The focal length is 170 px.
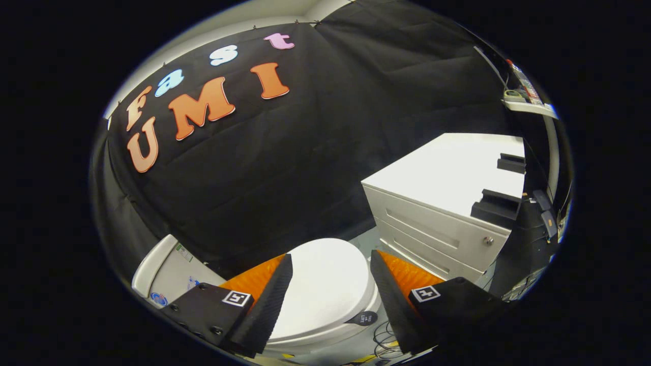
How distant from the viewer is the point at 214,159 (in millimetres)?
753

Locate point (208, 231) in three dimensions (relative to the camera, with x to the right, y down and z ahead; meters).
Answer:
(-0.782, 0.307, 0.831)

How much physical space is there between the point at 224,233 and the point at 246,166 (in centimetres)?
51.8

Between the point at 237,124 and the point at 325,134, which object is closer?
the point at 237,124

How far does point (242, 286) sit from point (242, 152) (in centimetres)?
90.8

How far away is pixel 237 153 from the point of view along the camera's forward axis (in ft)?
2.651

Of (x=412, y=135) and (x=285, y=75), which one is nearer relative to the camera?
(x=285, y=75)

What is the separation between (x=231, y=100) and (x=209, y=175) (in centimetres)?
51.7

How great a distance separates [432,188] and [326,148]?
0.826 meters

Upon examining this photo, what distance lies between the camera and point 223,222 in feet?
2.829

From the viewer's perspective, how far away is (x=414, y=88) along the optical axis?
2.457ft

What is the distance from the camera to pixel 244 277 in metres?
0.095

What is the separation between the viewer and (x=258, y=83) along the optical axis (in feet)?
2.453

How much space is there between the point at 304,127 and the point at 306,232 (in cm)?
79.5

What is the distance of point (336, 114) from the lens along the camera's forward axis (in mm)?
1000

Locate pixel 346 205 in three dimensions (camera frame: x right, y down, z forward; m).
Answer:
(0.119, 0.125, 1.184)

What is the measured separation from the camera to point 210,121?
2.236 feet

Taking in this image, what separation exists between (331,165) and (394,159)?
19.83 inches

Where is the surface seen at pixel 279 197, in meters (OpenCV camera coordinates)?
(-0.303, 0.053, 0.977)

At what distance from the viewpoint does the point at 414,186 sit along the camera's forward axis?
0.330 metres
